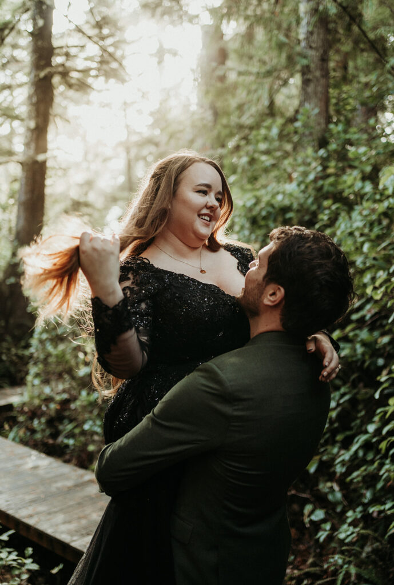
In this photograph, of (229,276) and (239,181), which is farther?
(239,181)

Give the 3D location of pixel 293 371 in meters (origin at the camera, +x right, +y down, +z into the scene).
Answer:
(0.30, 0.25, 1.50)

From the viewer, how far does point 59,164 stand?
10.8 meters

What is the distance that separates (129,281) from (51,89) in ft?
28.5

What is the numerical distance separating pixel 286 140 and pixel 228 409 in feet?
16.6

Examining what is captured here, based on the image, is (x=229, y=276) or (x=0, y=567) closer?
(x=229, y=276)

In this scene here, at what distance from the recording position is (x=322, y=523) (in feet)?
10.8

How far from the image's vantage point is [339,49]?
6.07 metres

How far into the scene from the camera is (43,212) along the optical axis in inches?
382

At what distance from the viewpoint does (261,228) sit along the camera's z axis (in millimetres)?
4887

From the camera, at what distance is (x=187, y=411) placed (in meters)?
1.41

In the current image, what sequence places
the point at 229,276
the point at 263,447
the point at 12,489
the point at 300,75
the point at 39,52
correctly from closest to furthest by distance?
the point at 263,447 → the point at 229,276 → the point at 12,489 → the point at 300,75 → the point at 39,52

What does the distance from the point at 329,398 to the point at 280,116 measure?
238 inches

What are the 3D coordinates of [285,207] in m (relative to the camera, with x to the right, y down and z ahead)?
(0.88, -0.85, 4.76)

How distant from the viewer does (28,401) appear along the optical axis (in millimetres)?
6227

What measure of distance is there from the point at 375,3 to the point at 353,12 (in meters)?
0.46

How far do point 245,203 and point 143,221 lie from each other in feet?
9.58

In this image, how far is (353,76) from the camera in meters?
6.21

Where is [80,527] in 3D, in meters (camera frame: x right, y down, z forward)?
(-0.81, 1.63, 3.28)

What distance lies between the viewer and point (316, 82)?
5762mm

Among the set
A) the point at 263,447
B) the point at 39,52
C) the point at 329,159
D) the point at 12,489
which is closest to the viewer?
the point at 263,447

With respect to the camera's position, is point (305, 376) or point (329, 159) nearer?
point (305, 376)

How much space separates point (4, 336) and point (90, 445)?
446 centimetres
